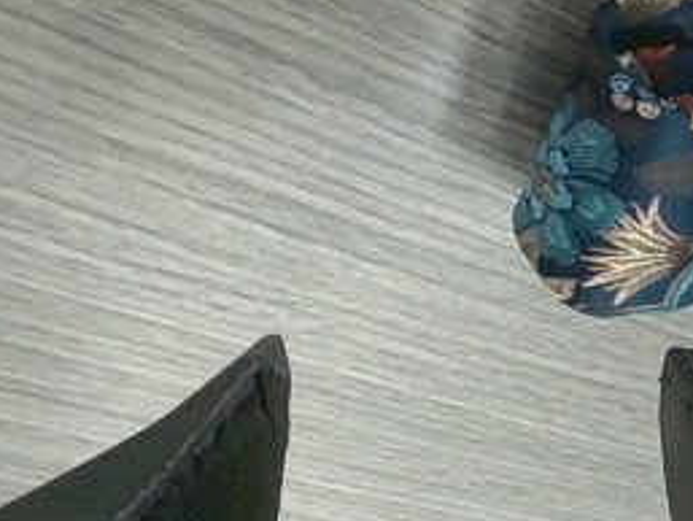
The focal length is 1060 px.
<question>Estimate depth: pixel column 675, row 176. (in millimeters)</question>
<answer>171 mm</answer>
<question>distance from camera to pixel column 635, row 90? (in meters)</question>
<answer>0.169 m</answer>
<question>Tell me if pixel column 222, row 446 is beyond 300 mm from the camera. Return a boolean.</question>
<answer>false</answer>
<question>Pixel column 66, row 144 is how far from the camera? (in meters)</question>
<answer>0.186 m</answer>
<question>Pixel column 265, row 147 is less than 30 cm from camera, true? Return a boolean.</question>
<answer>true</answer>
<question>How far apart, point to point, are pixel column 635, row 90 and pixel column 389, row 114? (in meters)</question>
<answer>0.046 m</answer>
